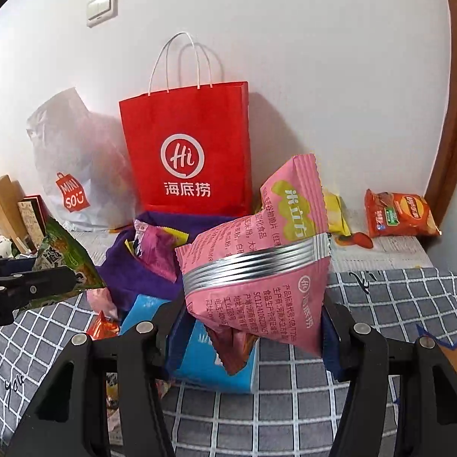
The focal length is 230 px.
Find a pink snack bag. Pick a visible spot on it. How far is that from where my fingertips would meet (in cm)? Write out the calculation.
Where the fingertips would meet: at (255, 287), depth ≈ 12.9 cm
Pink snack bag: at (275, 306), depth ≈ 7.5 cm
Ahead = object depth - fingertip depth = 7.5 - 12.9 = -5.4 cm
Right of the fingertips ≈ 0.6 cm
Down from the fingertips ≈ -0.9 cm
Total distance = √(ahead² + right² + down²) = √((-5.4)² + 0.6² + (-0.9)²) = 5.5 cm
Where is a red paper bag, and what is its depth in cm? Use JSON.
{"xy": [187, 138], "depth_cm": 35.7}
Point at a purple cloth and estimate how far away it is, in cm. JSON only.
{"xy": [126, 277], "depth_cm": 33.3}
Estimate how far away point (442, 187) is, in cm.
42.8
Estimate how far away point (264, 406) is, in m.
0.194
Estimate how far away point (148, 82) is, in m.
0.382
